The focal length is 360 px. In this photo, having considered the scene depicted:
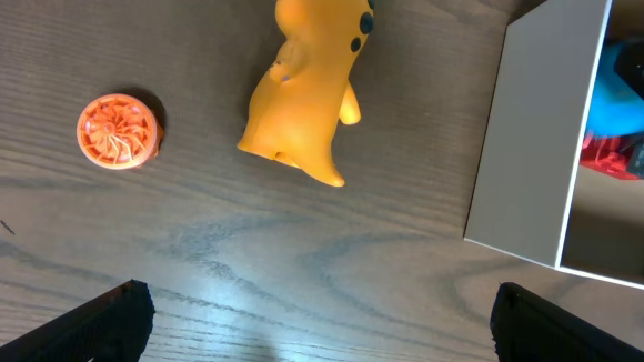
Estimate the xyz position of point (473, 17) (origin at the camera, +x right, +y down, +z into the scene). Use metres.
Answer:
(0.128, -0.138, 0.301)

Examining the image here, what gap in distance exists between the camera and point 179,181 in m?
0.272

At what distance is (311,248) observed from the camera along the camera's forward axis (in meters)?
0.287

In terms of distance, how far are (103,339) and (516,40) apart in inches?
12.84

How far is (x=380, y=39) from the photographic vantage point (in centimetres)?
29.1

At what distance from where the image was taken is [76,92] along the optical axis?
26.1cm

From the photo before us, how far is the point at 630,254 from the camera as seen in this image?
1.053 ft

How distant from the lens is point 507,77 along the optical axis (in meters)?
0.288

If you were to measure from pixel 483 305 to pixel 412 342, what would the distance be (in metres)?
0.068

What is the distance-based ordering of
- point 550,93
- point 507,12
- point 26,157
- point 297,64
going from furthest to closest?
1. point 507,12
2. point 26,157
3. point 550,93
4. point 297,64

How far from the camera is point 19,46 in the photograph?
0.255 meters

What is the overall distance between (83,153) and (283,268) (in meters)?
0.172

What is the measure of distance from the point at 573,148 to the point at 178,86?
0.266 metres

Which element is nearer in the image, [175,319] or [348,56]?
[348,56]

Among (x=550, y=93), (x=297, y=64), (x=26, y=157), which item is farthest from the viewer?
(x=26, y=157)

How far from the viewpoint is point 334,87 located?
225mm

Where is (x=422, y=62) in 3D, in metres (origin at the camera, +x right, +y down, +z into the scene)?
(0.083, -0.098, 0.296)

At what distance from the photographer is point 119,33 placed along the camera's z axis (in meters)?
0.264

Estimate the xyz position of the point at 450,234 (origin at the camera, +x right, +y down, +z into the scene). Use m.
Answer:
(0.107, 0.045, 0.302)

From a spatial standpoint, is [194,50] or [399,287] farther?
[399,287]

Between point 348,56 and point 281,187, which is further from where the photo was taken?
point 281,187

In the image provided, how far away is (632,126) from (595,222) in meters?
0.108

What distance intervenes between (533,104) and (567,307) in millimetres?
190
